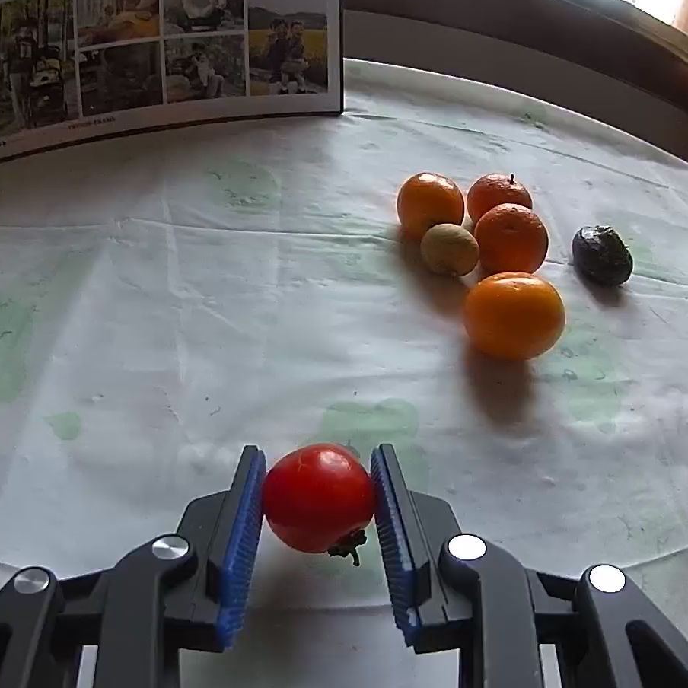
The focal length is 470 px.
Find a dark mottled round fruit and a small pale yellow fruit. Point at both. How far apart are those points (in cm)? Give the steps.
Dark mottled round fruit: pixel (599, 254), depth ≈ 23.2 cm
Small pale yellow fruit: pixel (447, 247), depth ≈ 21.1 cm
Gap in the image plane ≈ 10.2 cm
Depth gap = 23.2 − 21.1 = 2.1 cm
Distance = √(gap in the image plane² + depth gap²) = √(10.2² + 2.1²) = 10.4 cm
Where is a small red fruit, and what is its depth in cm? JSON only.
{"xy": [320, 491], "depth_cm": 10.3}
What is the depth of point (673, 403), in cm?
18.1
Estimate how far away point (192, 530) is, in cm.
8.3
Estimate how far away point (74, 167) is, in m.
0.269
